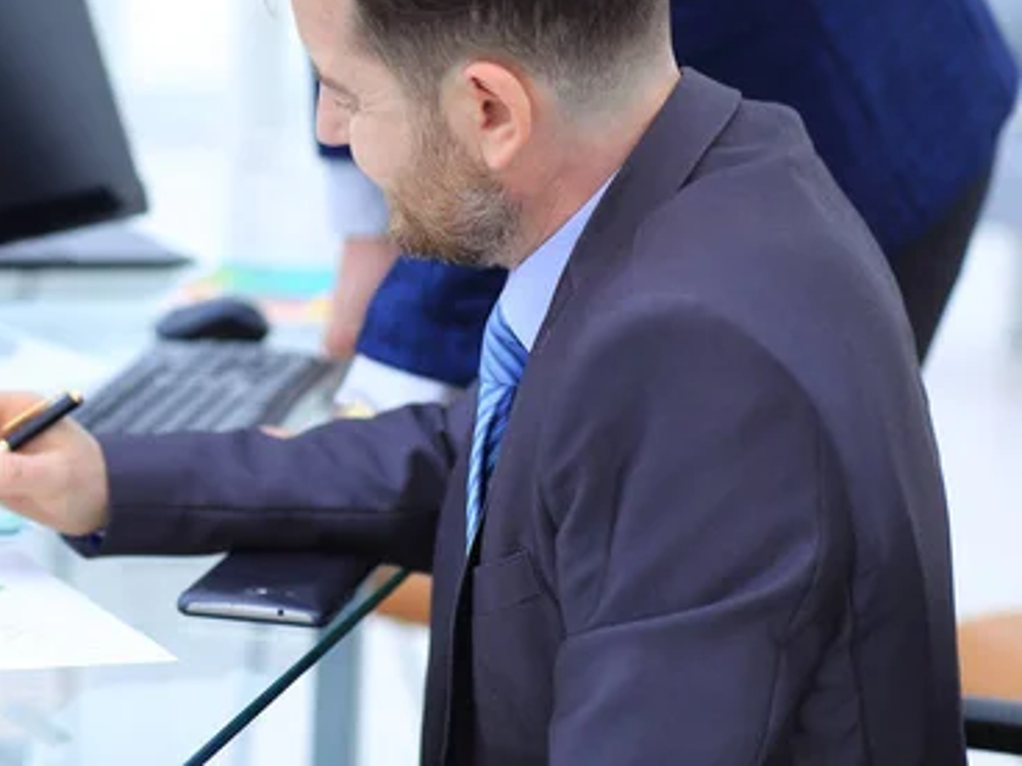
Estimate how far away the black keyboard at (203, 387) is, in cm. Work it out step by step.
Opposite edges: (95, 391), (324, 382)
Actual span ~ 16.0 cm
Apparent span = sqrt((324 - 95)**2 + (391 - 382)**2) = 229 px
Focal length ~ 4210 px
Distance = focal length * actual span / apparent span = 4210 * 16.0 / 229 = 294.1 cm
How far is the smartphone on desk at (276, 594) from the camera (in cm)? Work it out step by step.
Opposite edges: (178, 608), (375, 563)
Actual span ~ 11.9 cm
Apparent span = sqrt((375 - 178)**2 + (608 - 563)**2) = 202 px
Distance = focal length * actual span / apparent span = 4210 * 11.9 / 202 = 248.0 cm
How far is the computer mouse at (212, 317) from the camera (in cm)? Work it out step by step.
Opposite edges: (154, 326), (270, 326)
Actual span ~ 8.6 cm
Apparent span = 270 - 154 = 116 px
Distance = focal length * actual span / apparent span = 4210 * 8.6 / 116 = 312.1 cm
